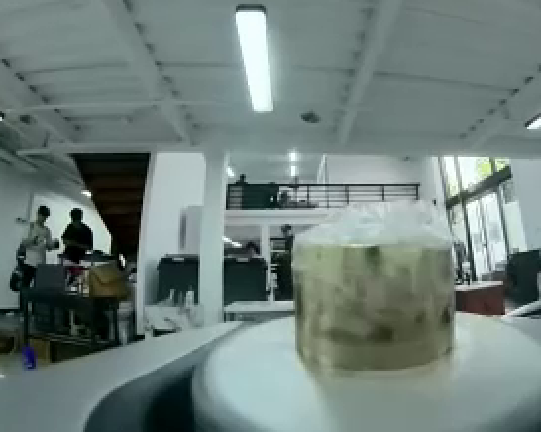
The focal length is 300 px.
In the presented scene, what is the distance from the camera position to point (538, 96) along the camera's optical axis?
258.9cm

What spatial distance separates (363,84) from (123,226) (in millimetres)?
4998

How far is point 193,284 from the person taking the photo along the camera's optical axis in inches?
157.05

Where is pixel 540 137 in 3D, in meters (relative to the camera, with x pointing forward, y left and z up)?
(3.873, -4.871, 1.383)

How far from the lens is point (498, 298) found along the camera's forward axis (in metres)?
3.27

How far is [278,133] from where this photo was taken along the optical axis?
4.22 m

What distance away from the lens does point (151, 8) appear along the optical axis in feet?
7.08

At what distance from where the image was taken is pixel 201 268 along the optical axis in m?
3.84

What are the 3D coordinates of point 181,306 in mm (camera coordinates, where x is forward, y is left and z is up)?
(3413, 997, -983)

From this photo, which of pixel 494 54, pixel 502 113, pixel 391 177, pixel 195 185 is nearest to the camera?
pixel 494 54

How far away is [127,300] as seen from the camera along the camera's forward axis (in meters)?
4.21

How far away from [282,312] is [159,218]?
231.1cm

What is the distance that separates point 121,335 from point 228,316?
1484 mm

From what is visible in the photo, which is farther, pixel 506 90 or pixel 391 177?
pixel 391 177

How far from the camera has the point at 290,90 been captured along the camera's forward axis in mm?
3206

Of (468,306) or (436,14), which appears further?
(468,306)

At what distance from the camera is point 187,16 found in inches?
87.92

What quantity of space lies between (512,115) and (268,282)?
408.2 cm

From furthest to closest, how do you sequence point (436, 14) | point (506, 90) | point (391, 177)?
point (391, 177)
point (506, 90)
point (436, 14)

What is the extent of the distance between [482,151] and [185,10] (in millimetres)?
4704

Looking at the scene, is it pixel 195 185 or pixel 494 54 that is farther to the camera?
pixel 195 185

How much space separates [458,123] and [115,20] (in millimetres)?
4258

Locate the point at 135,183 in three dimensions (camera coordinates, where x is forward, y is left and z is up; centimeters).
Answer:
(503.6, 222.1, 49.1)
